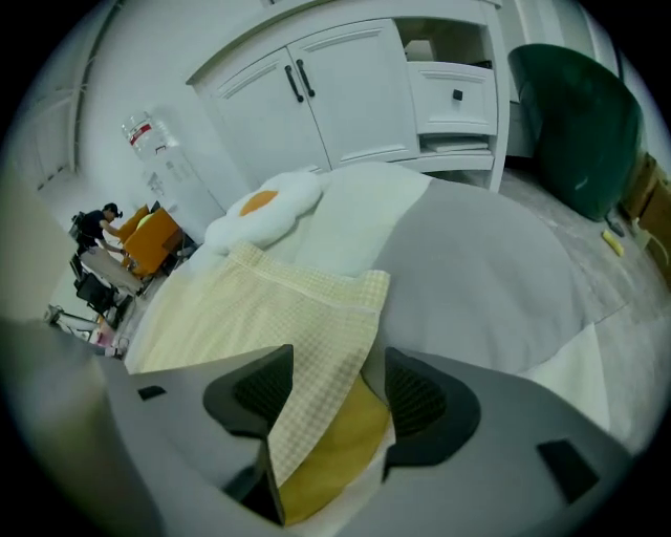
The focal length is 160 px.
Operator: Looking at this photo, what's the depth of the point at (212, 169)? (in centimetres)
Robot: It's about 89.3 cm away.
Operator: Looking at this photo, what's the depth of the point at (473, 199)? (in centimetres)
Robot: It's about 18.2 cm away.
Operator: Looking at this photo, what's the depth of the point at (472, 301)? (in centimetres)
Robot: It's about 12.7 cm away.
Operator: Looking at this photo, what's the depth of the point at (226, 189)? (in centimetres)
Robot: It's about 103.7 cm away.
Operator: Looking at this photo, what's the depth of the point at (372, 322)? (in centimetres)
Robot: It's about 14.9 cm away.
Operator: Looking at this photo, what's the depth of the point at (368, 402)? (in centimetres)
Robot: It's about 11.3 cm away.
